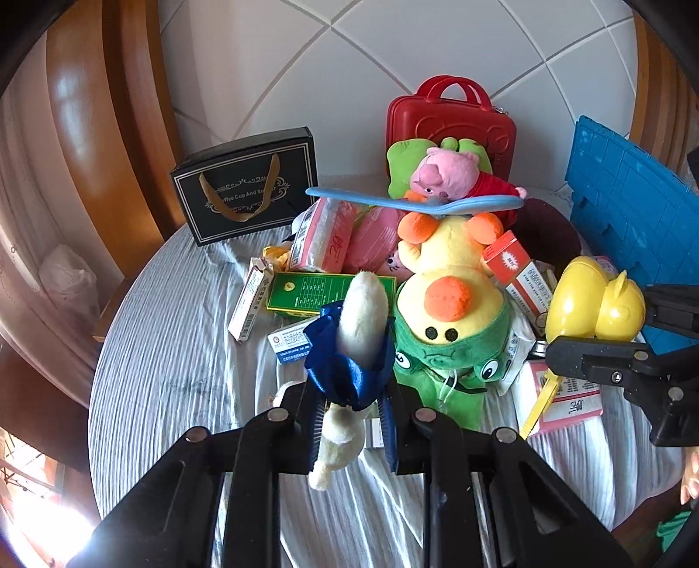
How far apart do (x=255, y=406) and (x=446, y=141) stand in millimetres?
535

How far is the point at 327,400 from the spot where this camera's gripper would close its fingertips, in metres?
0.038

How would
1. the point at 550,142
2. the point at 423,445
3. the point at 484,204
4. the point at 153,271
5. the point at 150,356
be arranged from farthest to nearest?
the point at 550,142 > the point at 153,271 > the point at 150,356 > the point at 484,204 > the point at 423,445

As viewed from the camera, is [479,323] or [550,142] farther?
[550,142]

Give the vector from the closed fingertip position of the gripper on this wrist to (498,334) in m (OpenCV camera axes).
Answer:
(0.147, 0.003, 0.103)

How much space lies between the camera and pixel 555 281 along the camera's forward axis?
0.258 metres

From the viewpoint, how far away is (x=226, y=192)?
44.5cm

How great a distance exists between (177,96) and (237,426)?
81.2cm

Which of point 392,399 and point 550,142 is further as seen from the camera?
point 550,142

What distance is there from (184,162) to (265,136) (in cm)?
17.1

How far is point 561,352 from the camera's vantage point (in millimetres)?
89

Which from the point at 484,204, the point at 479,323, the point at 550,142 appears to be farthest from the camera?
the point at 550,142

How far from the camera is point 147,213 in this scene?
23.09 inches

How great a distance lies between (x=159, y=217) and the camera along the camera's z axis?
630mm

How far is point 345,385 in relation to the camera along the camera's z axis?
0.094 meters

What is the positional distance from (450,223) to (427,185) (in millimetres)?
117

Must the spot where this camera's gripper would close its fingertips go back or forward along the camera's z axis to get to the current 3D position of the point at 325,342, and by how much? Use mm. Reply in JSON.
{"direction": "back", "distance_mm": 33}

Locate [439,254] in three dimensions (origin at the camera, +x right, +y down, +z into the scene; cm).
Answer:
(9.5, -4.4, 26.7)

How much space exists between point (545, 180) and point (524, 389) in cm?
79.1

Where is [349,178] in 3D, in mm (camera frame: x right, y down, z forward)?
(2, -323, 686)

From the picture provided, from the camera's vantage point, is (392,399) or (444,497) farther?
(392,399)

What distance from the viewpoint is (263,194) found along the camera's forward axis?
437 millimetres

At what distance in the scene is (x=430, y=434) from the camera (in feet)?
0.230

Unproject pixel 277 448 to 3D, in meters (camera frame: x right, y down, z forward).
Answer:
(-0.021, 0.046, 0.069)

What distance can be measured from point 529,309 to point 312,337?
260 mm

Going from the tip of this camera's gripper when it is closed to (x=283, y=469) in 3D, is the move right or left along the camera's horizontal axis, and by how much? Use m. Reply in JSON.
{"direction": "left", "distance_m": 0.019}

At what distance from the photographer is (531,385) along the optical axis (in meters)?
0.235
